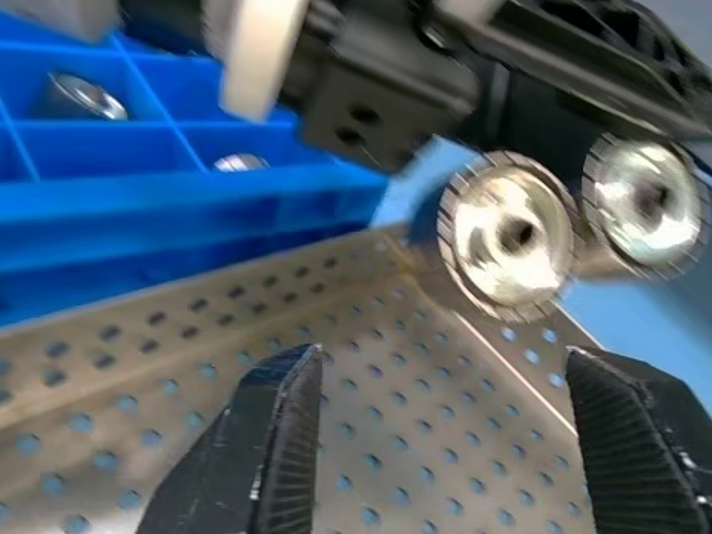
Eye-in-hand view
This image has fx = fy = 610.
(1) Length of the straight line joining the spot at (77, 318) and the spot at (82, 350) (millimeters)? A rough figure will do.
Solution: 11 mm.
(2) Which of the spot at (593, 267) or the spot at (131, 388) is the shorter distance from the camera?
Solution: The spot at (593, 267).
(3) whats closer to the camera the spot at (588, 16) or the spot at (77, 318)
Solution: The spot at (588, 16).
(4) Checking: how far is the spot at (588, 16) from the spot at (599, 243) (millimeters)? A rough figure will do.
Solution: 52 mm.
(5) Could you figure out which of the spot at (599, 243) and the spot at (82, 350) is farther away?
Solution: The spot at (82, 350).
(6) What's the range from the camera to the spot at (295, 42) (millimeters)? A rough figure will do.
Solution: 112 mm.
